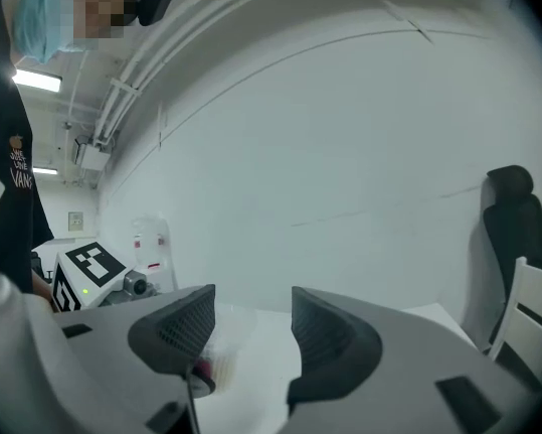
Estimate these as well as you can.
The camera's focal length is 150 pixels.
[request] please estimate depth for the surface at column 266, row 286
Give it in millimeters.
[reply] 797
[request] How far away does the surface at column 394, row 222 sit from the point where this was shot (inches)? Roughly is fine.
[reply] 22
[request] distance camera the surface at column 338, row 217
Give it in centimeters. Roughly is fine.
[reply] 66
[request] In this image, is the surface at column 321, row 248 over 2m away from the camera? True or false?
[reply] false
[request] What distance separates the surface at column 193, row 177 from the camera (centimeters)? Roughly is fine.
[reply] 102
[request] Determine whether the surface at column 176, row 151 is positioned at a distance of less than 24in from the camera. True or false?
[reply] false
